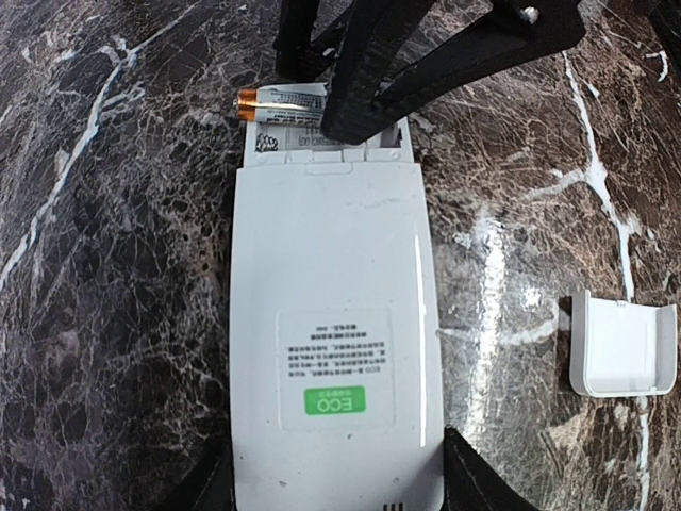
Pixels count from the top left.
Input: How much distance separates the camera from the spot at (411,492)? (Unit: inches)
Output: 3.1 inches
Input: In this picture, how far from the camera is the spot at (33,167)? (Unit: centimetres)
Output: 12.0 centimetres
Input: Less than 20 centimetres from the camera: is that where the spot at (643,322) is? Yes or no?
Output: yes
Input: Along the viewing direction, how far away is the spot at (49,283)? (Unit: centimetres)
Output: 10.7 centimetres
